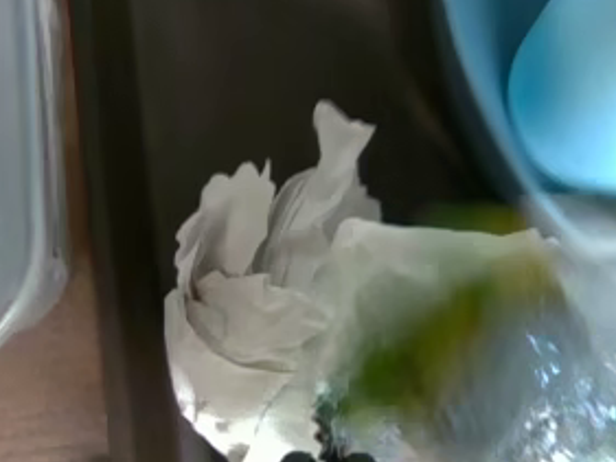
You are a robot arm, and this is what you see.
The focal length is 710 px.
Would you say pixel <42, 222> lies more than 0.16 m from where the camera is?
No.
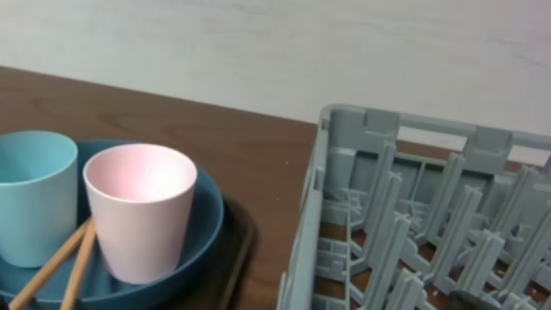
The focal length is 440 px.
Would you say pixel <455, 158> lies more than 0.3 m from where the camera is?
Yes.
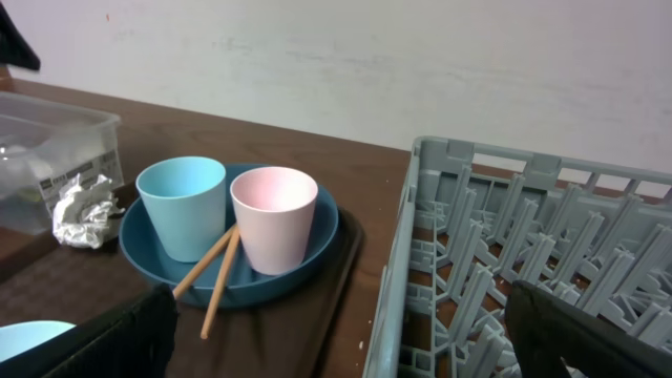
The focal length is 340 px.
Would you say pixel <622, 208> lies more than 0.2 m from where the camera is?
Yes.
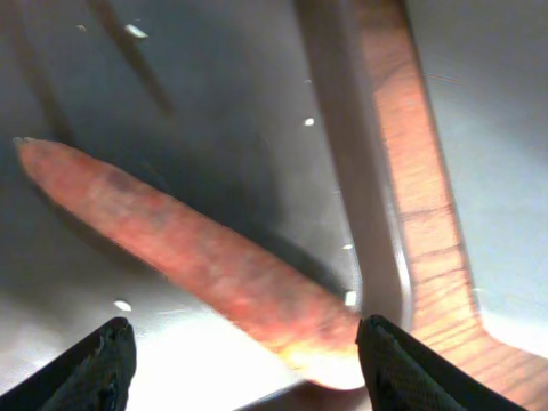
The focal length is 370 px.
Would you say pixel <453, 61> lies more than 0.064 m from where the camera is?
Yes.
